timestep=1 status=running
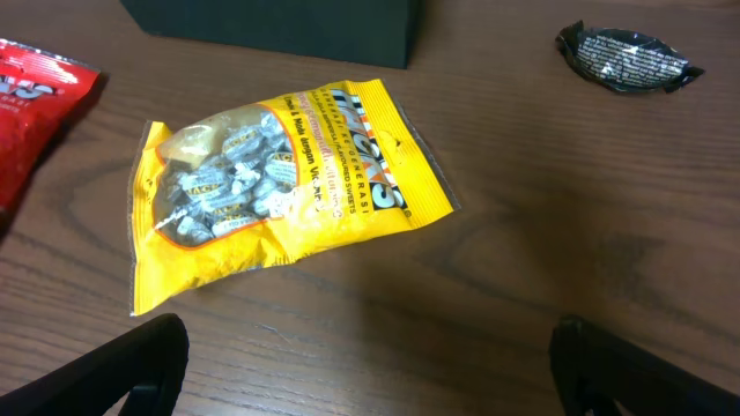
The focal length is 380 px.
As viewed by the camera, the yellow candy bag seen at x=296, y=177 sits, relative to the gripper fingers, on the left.
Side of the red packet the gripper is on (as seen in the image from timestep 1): right
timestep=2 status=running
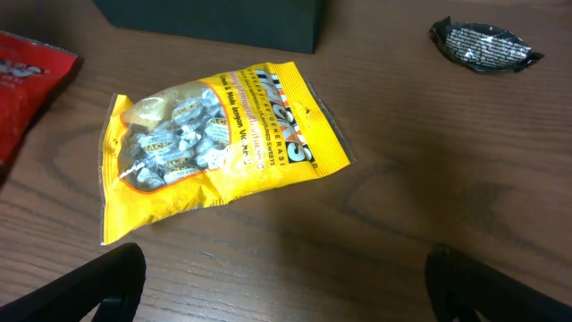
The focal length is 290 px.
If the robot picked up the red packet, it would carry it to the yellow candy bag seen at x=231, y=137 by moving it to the right in the frame.
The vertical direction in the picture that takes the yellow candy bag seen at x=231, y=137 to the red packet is up.
